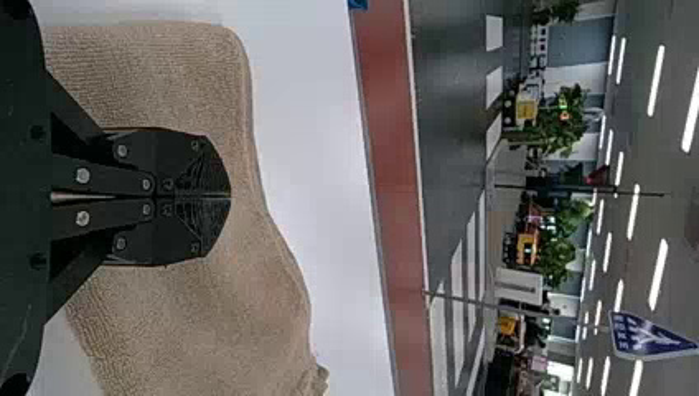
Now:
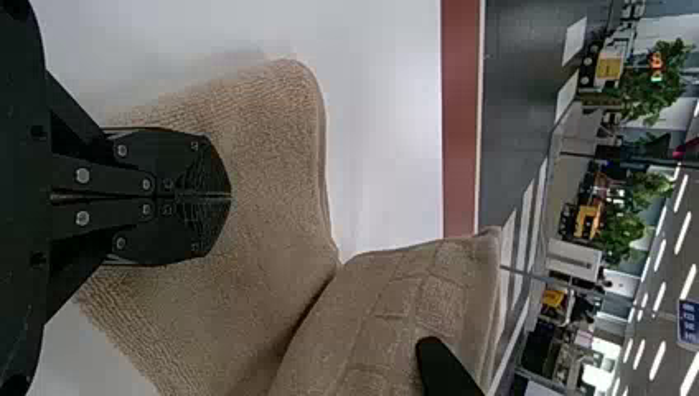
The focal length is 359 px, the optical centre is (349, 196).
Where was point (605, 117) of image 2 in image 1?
[530, 152]
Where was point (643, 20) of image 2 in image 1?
[548, 69]
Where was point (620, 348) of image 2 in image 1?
[573, 369]
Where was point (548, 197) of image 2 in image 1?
[489, 227]
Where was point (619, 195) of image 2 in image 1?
[550, 222]
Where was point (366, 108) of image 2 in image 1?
[285, 137]
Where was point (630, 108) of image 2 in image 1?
[548, 143]
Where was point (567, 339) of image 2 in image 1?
[525, 365]
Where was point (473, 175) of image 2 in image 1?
[417, 211]
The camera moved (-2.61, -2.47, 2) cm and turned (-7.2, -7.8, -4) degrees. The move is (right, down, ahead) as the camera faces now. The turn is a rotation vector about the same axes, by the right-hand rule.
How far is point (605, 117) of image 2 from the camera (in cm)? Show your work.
Same point in image 1: (530, 152)
Lens distortion: small
With the camera's turn undone = (530, 152) rotated by (7.2, 7.8, 4) degrees = (606, 115)
Shift in y = 115 - 117 = -2 px, too small to triangulate
Estimated depth ≈ 838.9 cm
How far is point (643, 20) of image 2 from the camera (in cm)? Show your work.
Same point in image 1: (548, 69)
Lens distortion: small
With the camera's turn undone = (548, 69) rotated by (7.2, 7.8, 4) degrees = (643, 19)
Shift in y = 19 - 20 = -1 px, too small to triangulate
Estimated depth ≈ 1087.3 cm
